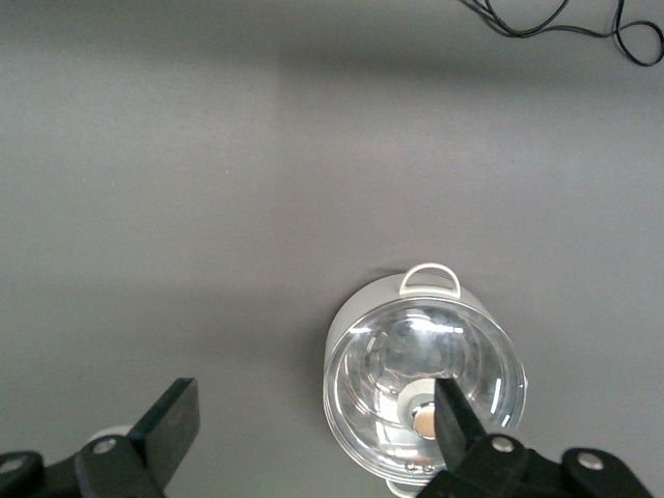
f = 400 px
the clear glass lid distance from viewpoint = 0.59 m
